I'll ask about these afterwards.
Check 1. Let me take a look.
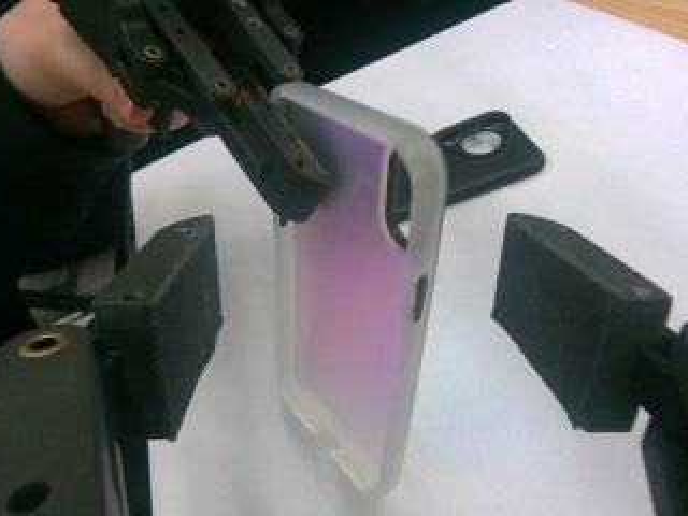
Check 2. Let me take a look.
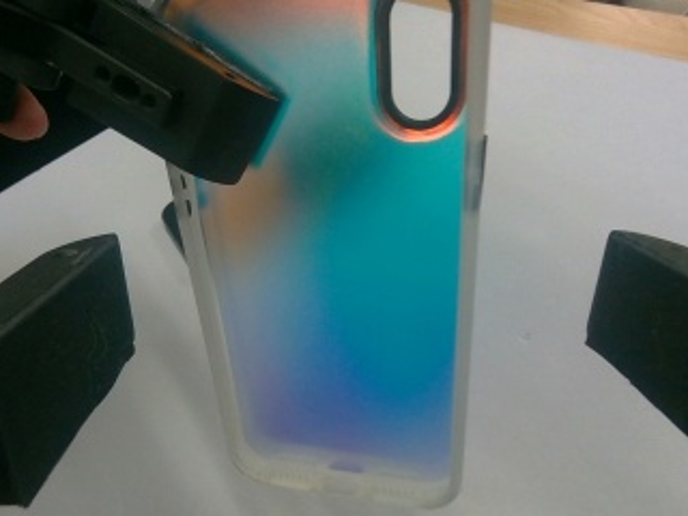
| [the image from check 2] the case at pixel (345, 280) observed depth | 12.2 cm. |
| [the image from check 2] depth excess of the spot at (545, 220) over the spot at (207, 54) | 17.0 cm. |
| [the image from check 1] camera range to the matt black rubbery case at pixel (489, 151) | 35.5 cm. |
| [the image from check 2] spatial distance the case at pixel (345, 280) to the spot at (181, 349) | 17.0 cm. |
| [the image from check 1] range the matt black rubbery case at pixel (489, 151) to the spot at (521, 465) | 22.4 cm. |
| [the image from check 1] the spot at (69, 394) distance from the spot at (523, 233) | 8.4 cm. |
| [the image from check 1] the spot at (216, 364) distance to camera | 30.5 cm. |
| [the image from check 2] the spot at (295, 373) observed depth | 13.9 cm. |
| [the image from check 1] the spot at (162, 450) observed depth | 27.3 cm. |
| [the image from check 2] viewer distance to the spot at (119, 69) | 9.0 cm. |
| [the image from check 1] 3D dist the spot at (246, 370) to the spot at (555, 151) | 27.2 cm. |
